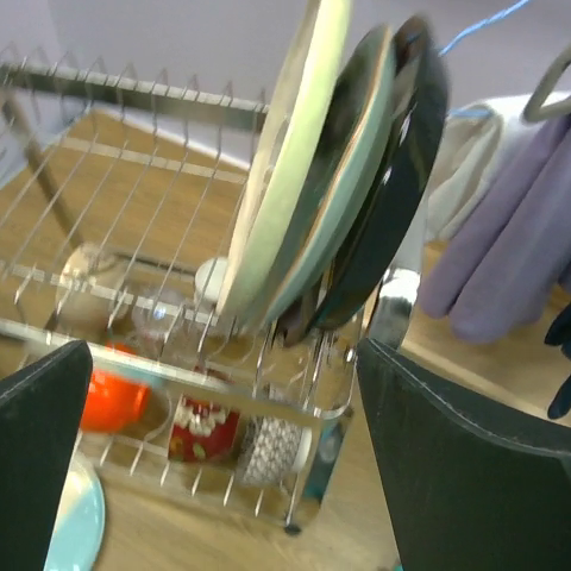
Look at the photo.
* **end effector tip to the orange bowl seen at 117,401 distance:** 40.0 centimeters
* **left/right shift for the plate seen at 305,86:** 3.3 centimeters to the right
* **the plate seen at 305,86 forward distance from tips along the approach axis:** 10.6 centimeters
